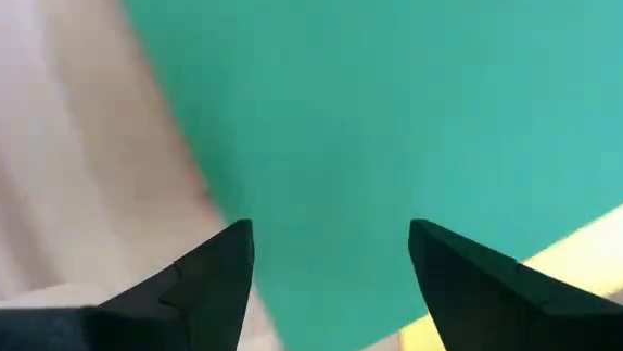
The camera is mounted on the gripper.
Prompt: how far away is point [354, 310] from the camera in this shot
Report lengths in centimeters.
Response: Roughly 14.6cm

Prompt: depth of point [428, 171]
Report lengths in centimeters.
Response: Roughly 13.9cm

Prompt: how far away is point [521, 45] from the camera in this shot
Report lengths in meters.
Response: Roughly 0.137m

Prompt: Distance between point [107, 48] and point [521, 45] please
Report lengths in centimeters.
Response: Roughly 14.4cm

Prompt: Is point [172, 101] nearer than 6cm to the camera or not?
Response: No

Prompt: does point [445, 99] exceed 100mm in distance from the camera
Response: Yes

